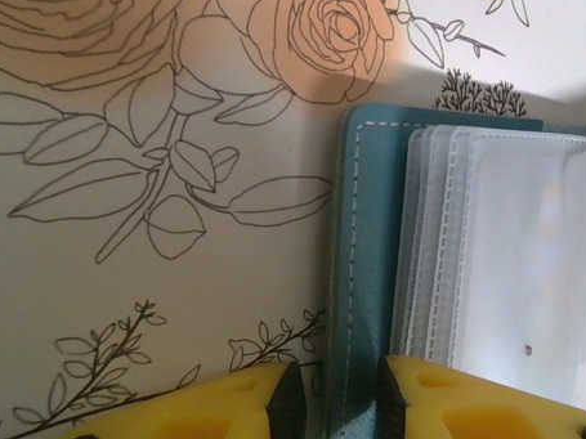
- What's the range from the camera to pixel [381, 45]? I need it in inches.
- Around 3.6 inches.
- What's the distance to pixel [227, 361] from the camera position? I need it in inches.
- Around 3.5 inches.
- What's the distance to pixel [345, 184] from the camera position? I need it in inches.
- Around 3.5 inches.
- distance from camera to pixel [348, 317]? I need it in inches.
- Around 3.6 inches.
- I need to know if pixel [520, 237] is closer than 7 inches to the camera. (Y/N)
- Y.
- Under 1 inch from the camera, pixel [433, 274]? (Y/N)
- N.
